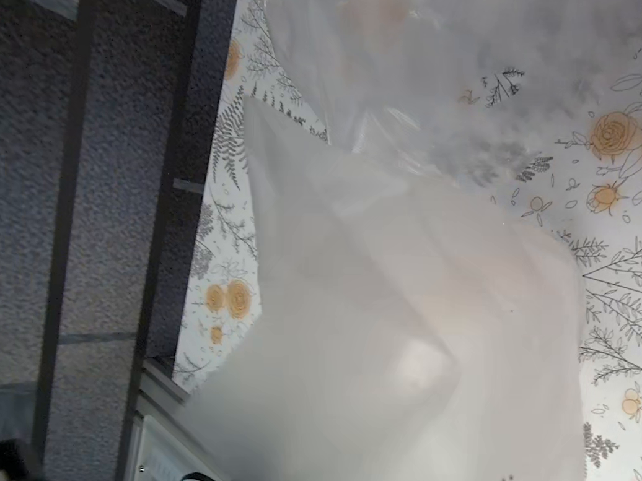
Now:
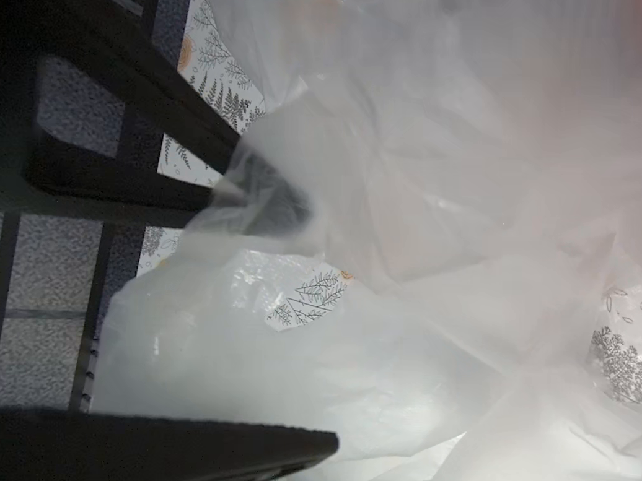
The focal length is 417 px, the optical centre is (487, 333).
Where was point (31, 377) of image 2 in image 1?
[86, 400]
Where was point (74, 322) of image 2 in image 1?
[125, 343]
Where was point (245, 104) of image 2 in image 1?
[298, 122]
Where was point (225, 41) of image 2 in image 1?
[279, 54]
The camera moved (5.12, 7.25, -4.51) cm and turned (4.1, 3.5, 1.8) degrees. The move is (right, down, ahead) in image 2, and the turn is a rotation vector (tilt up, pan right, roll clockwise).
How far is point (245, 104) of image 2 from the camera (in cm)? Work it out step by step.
Match in image 1: (298, 122)
Lens distortion: small, but non-square pixels can throw off triangulation
Depth by eye ≈ 44.4 cm
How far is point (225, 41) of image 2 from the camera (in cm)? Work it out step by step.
Match in image 1: (279, 54)
Lens distortion: small, but non-square pixels can throw off triangulation
Depth by eye ≈ 44.7 cm
